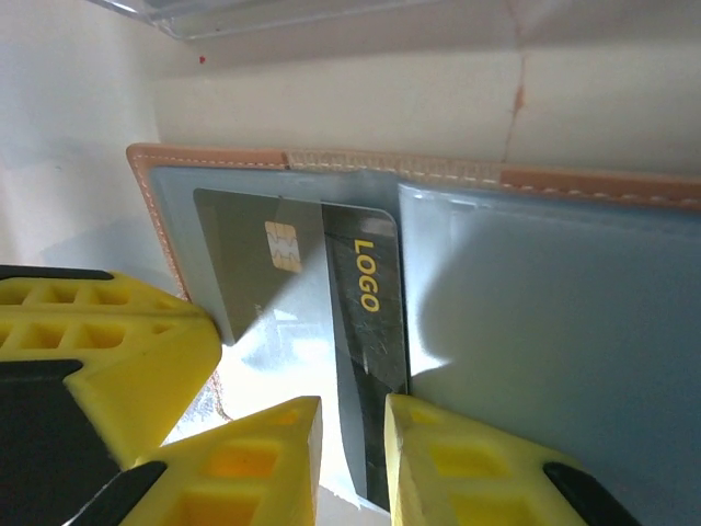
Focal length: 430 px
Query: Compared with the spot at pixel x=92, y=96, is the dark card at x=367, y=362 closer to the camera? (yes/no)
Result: Yes
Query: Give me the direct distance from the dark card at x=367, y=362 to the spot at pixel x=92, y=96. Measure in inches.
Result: 4.4 inches
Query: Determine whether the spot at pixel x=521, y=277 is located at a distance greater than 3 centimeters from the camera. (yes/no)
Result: Yes
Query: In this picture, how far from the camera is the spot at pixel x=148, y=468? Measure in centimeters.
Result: 6.2 centimeters
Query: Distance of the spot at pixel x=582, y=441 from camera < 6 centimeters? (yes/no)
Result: No
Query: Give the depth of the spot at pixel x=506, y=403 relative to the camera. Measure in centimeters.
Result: 7.8 centimeters
